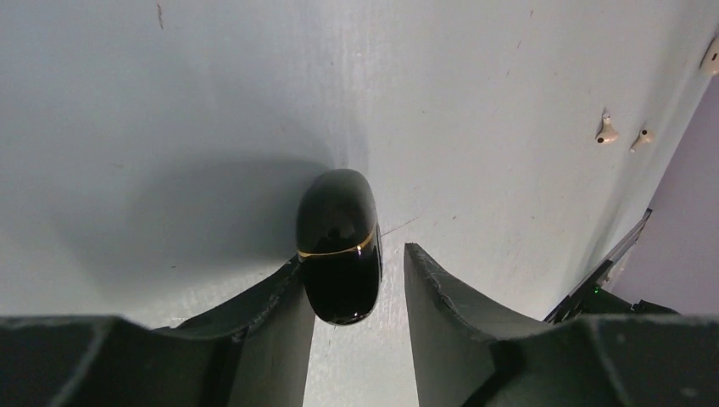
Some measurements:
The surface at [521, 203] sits 28 cm from the camera.
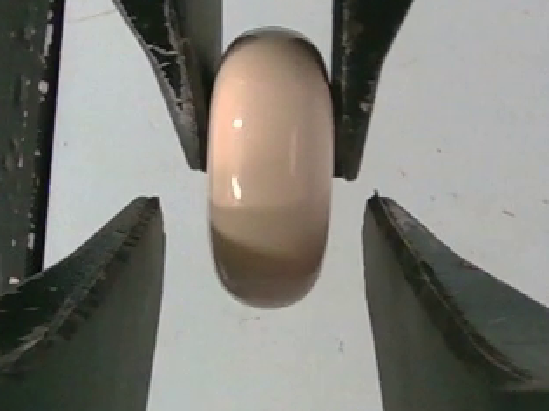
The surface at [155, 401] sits 36 cm from the camera.
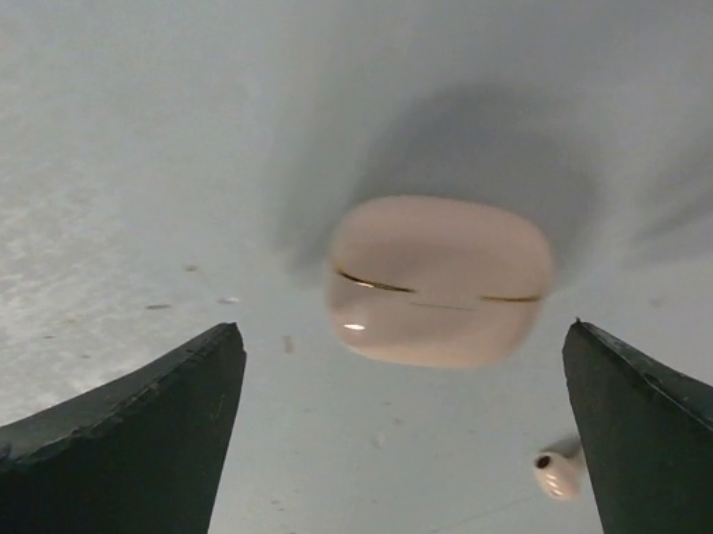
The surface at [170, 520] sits 11 cm from the camera.
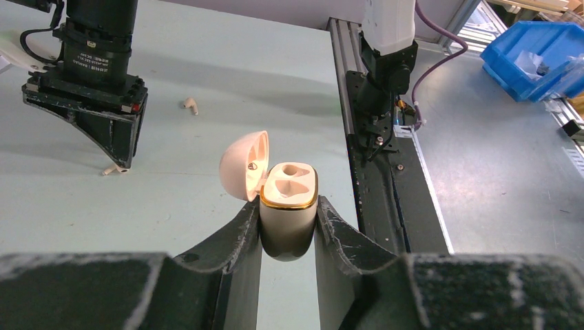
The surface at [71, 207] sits 34 cm from the camera.
